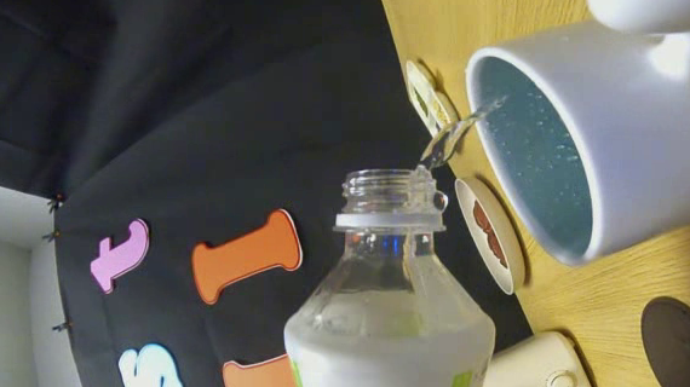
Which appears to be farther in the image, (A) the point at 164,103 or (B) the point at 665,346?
(A) the point at 164,103

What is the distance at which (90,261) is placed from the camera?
1.120m

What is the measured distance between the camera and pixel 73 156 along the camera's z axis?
1.187 meters

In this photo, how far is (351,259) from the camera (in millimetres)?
102

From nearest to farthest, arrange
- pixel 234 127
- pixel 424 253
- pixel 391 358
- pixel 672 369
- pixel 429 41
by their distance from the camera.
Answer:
pixel 391 358 → pixel 424 253 → pixel 672 369 → pixel 429 41 → pixel 234 127

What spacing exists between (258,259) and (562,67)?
2.758ft

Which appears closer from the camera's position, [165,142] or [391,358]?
[391,358]

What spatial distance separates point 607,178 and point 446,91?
497 mm

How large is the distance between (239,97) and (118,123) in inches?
17.14

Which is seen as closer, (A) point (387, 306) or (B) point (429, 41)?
(A) point (387, 306)

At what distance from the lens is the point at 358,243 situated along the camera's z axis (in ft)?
0.333

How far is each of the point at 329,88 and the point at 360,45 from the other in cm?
17.5

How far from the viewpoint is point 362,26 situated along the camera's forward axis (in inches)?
40.24

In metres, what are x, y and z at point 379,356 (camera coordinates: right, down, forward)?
(0.007, 0.039, 0.077)

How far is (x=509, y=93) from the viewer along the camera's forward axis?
0.111 meters

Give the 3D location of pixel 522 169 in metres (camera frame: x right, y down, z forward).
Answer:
(0.056, -0.011, 0.120)

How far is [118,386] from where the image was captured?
89.8 cm

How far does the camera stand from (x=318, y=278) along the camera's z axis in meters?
0.786

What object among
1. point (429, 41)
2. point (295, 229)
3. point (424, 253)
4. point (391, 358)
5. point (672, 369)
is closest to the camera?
point (391, 358)

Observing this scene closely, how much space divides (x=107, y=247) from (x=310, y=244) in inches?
29.21

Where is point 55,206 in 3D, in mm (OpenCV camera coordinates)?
(-1226, -33, 1354)

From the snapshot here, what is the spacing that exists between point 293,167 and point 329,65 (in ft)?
1.118

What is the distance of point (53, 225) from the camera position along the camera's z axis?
132.3 cm
